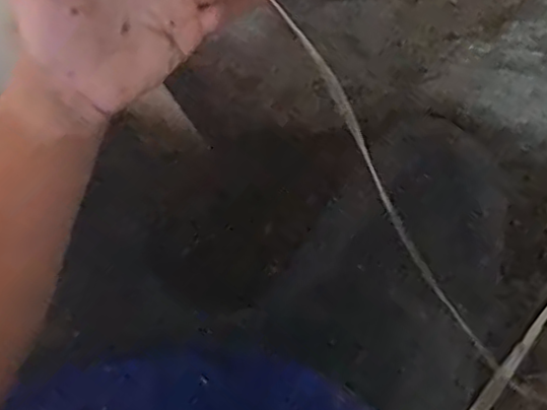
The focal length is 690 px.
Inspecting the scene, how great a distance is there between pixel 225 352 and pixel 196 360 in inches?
0.94

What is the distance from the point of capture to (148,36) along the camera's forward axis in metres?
0.420

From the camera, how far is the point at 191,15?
0.427 metres

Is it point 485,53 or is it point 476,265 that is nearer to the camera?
point 485,53

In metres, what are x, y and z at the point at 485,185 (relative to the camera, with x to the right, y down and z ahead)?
(0.194, -0.018, 0.621)

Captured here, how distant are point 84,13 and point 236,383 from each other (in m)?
0.309

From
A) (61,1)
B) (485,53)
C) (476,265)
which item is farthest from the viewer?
(476,265)

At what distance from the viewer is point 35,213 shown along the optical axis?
43.5 cm

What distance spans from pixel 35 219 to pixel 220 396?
0.683 feet

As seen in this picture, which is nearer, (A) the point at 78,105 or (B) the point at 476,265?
(A) the point at 78,105

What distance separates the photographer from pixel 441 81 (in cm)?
58.1

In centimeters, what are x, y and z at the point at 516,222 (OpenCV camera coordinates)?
(30.6, 2.3, 85.3)

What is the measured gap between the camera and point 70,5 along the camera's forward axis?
38.4 centimetres

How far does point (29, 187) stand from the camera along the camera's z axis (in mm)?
429

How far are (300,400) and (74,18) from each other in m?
0.335

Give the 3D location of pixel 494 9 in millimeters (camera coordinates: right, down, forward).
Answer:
(151, -133, 455)

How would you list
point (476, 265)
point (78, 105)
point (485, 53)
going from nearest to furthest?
point (78, 105)
point (485, 53)
point (476, 265)

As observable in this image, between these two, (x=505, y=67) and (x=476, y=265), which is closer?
(x=505, y=67)

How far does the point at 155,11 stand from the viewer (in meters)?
0.419

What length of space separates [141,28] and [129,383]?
27.4cm

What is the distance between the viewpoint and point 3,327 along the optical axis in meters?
0.439

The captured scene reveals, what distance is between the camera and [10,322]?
441 mm

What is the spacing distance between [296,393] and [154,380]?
11.1 cm
